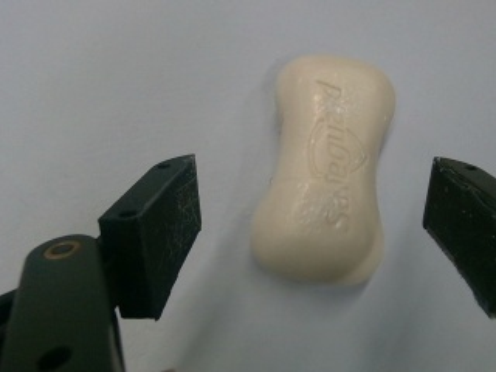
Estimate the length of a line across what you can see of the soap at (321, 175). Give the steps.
Real size ≈ 8.9 cm
Edges: (313, 283), (331, 55)
Size in pixels = √((331 - 313)² + (283 - 55)²) = 229 px
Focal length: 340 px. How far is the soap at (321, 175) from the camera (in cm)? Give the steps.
Depth = focal length · real size / size in pixels = 340 · 8.9 / 229 = 13.2 cm
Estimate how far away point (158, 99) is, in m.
0.16
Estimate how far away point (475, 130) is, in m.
0.17
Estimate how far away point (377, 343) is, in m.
0.14
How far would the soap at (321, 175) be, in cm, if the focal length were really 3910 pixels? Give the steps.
Depth = focal length · real size / size in pixels = 3910 · 8.9 / 229 = 152.0 cm
